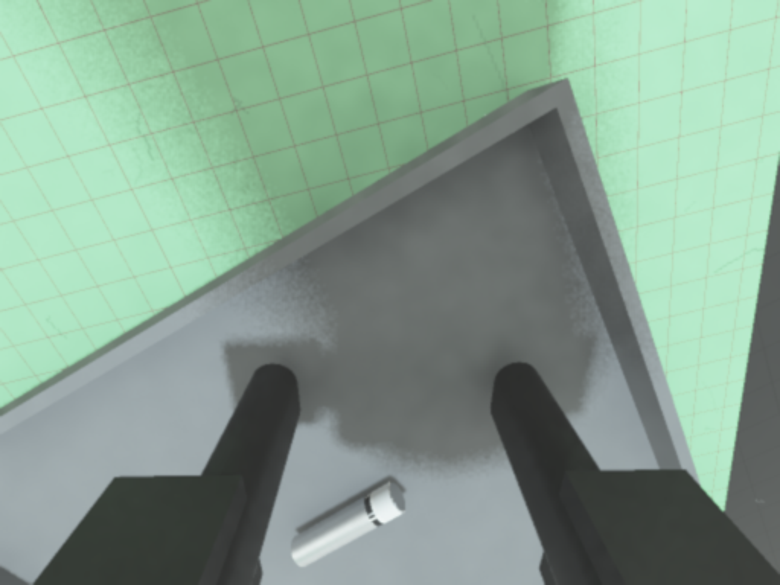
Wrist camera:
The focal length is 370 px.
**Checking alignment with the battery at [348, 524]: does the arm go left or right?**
Left

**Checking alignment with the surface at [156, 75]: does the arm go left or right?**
Left

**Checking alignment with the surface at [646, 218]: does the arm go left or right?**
Right

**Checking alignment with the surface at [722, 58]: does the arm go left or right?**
Right

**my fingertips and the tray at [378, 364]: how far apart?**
0.4 in

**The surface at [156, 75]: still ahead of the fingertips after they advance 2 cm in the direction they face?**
No

